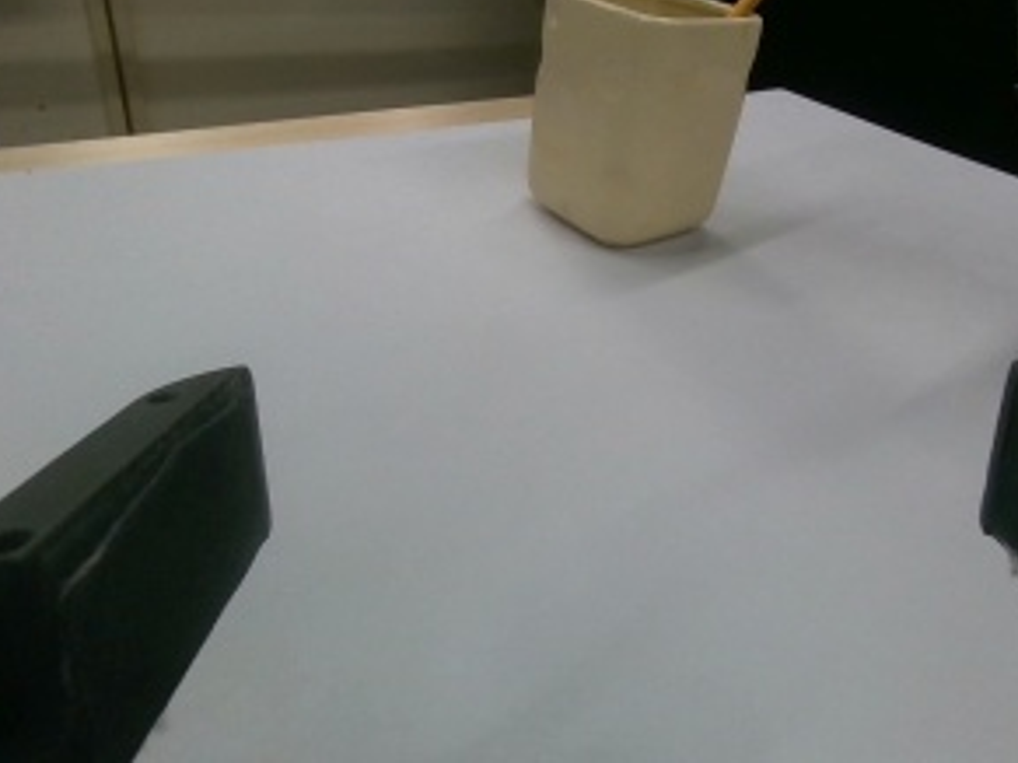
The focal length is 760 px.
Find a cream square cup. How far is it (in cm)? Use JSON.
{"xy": [648, 54], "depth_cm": 32.3}
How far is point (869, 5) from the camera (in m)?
1.042
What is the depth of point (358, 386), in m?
0.264
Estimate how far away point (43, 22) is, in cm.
121.0
